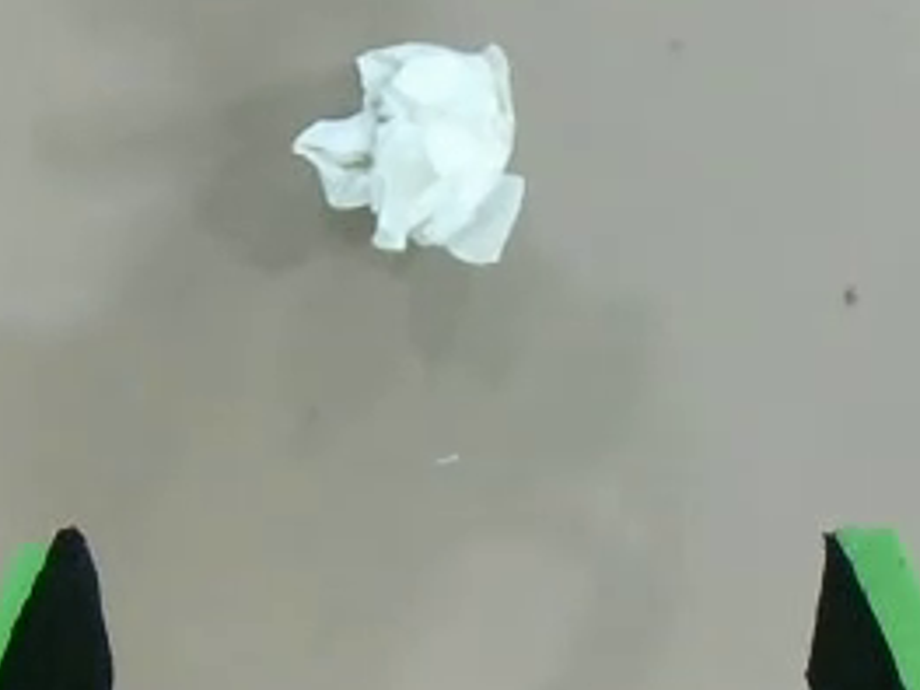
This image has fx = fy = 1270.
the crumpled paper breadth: 50 mm
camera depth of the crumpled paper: 267 mm
